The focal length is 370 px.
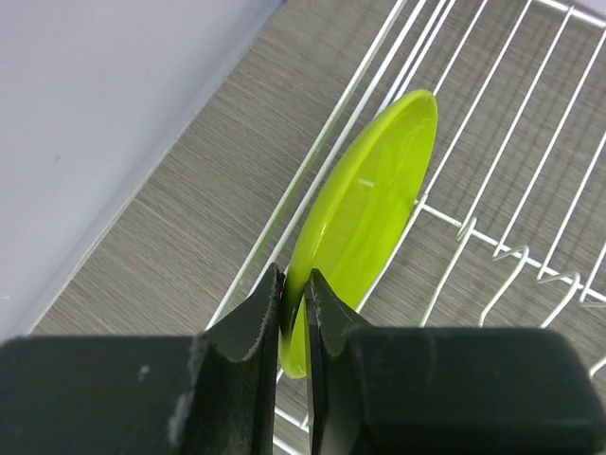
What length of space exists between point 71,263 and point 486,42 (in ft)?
1.23

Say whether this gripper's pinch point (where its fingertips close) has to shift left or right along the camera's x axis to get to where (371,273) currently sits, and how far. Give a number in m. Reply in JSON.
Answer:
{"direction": "right", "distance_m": 0.044}

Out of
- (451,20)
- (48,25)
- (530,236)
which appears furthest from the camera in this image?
(451,20)

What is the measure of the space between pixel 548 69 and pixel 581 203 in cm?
10.8

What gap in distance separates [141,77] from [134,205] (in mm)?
96

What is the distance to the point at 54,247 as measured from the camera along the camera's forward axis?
0.927ft

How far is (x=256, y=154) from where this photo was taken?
0.959ft

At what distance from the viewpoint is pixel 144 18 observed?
22.8 cm

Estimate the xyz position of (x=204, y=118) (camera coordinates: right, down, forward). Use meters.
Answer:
(-0.080, -0.089, 0.299)

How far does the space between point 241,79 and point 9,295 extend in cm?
24.1

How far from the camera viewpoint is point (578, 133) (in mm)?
279

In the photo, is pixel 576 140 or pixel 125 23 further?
pixel 576 140

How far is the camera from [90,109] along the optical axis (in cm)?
23.6

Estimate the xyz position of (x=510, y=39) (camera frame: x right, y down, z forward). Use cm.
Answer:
(16.4, -15.1, 29.2)

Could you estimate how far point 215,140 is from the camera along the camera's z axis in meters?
0.30

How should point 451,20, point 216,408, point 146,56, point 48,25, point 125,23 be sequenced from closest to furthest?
point 216,408 < point 48,25 < point 125,23 < point 146,56 < point 451,20

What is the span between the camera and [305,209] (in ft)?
0.92

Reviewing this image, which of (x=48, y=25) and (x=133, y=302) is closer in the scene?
(x=48, y=25)

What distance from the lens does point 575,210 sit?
0.888 ft

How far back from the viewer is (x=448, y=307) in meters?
0.27

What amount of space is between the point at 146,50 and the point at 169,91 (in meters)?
0.04

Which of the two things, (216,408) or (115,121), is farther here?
(115,121)

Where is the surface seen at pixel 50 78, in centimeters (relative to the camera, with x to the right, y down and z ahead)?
(-13.9, -8.3, 20.1)

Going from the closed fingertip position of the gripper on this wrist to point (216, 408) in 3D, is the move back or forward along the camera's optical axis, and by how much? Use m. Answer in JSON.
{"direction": "back", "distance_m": 0.103}

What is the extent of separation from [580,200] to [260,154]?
9.53 inches

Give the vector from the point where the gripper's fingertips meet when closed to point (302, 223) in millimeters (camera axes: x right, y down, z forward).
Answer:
(2, -23, 130)

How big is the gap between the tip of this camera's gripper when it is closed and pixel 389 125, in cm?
7.8
